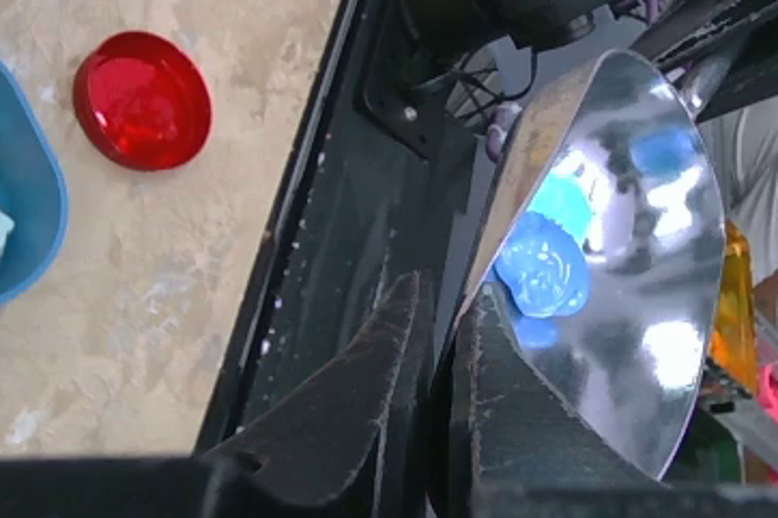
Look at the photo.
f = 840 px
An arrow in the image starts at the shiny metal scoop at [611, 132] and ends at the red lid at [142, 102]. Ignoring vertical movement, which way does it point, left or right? left
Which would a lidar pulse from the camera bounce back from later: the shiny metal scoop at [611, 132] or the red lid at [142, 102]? the red lid
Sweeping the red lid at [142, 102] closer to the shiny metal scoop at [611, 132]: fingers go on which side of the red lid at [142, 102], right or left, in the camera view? left
